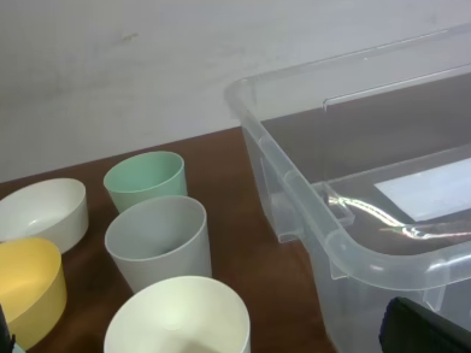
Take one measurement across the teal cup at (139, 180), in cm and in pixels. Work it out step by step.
Actual size ≈ 7.5 cm
Endpoints: (107, 189), (183, 168)
Size in the image = √((183 − 107)² + (189 − 168)²) = 79 px
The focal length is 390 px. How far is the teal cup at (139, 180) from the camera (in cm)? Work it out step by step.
Distance = focal length × actual size ÷ size in the image = 390 × 7.5 ÷ 79 = 37.0 cm
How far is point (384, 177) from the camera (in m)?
0.41
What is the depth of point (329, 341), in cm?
27.1
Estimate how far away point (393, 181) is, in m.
0.41
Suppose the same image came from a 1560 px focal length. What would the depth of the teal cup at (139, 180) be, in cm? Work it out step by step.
Distance = focal length × actual size ÷ size in the image = 1560 × 7.5 ÷ 79 = 148.1 cm
